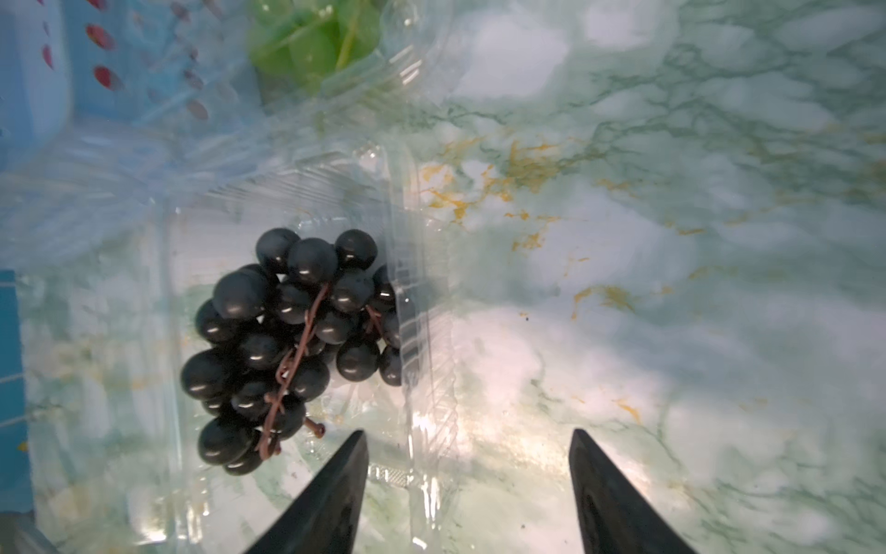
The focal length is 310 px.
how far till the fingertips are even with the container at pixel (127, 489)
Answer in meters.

0.098m.

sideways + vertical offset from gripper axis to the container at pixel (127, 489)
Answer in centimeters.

Left 29.3cm; down 19.2cm.

